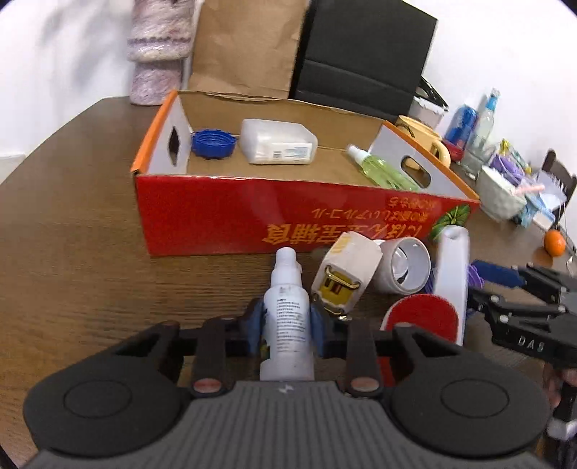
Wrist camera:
[request] Longest side of the translucent white plastic container seen at x=267, y=142 — how long? (Unit: cm) No need to be exact. Say it as you would aloud.
[reply] ten centimetres
[request] How far does the camera sit from the translucent white plastic container seen at x=267, y=142? (Unit: cm) No need to be exact. Say it as you would aloud.
[reply] thirty centimetres
[request] How far from the camera would you say the brown paper bag seen at x=247, y=41 is? (Unit: cm) No need to be exact. Say it as you would aloud.
[reply] forty-one centimetres
